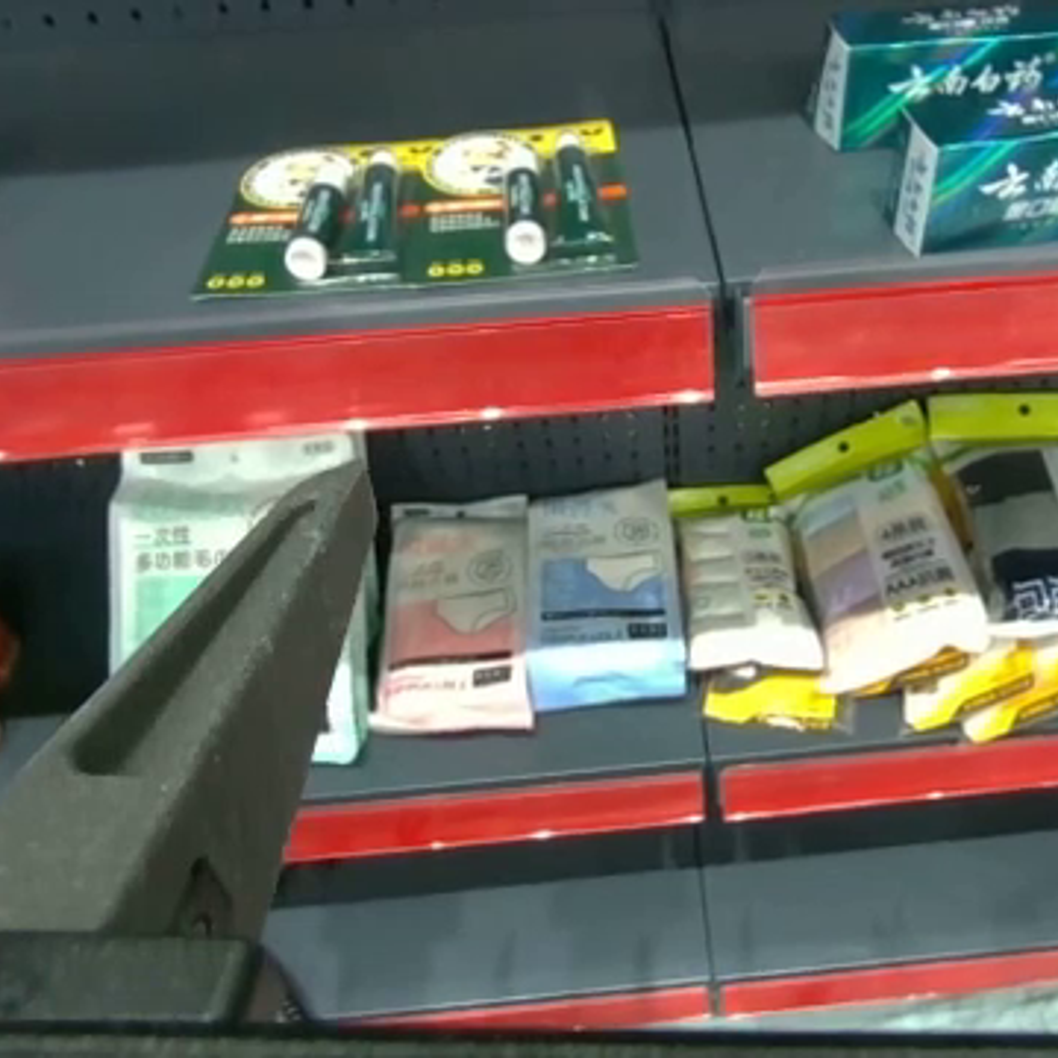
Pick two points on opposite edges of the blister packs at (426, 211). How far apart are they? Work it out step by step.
Real size: about 17.9 cm
Edges: (222, 230), (629, 193)
Apparent size = sqrt((629 - 222)^2 + (230 - 193)^2) = 409 px
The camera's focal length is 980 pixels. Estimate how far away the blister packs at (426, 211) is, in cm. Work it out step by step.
Distance = focal length * real size / apparent size = 980 * 17.9 / 409 = 42.9 cm
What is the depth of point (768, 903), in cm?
98.6
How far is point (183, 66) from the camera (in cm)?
55.1
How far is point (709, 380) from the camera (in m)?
0.392
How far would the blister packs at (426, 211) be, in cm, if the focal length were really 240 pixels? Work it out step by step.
Distance = focal length * real size / apparent size = 240 * 17.9 / 409 = 10.5 cm
